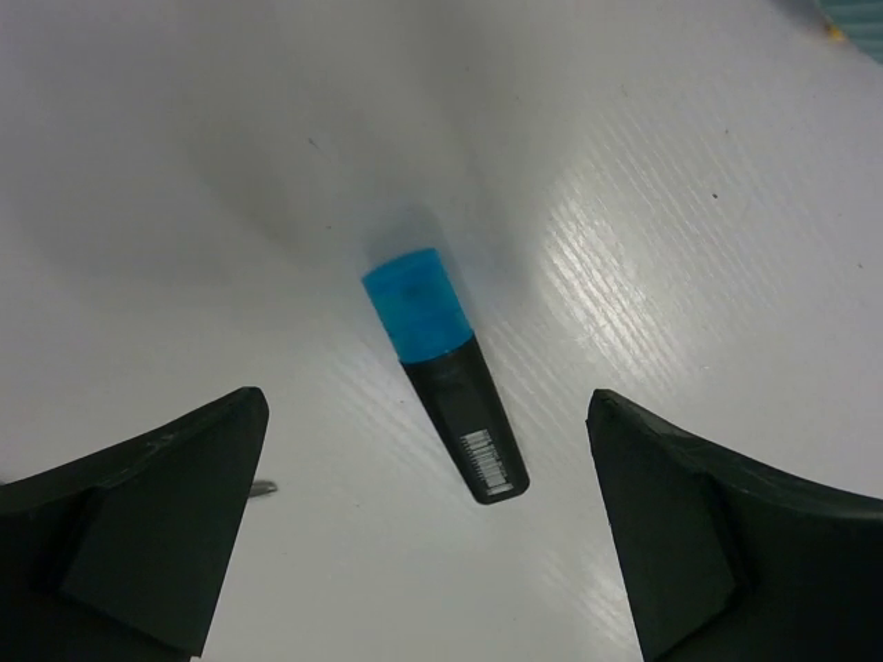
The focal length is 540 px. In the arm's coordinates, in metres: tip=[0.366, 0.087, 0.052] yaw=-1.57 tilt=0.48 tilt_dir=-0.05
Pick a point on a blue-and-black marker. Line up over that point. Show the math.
Blue-and-black marker: at (411, 295)
Where the gripper would land: (424, 353)
Gap right in the image ≈ -0.004 m
Gap up in the image ≈ 0.019 m
Image right, in the arm's axes = (cos(yaw), sin(yaw)) = (cos(-1.57), sin(-1.57)) = (0.001, -1.000)
Image up, in the arm's axes = (-sin(yaw), cos(yaw)) = (1.000, 0.001)
Move = gap right × image right + gap up × image up = -0.004 × (0.001, -1.000) + 0.019 × (1.000, 0.001) = (0.019, 0.004) m
Goal = tip + move = (0.366, 0.087) + (0.019, 0.004) = (0.385, 0.091) m
Distance to move = √(0.019² + 0.004²) = 0.019 m
Lined up before moving (within 0.02 m)? 0.019 < 0.02, so yes
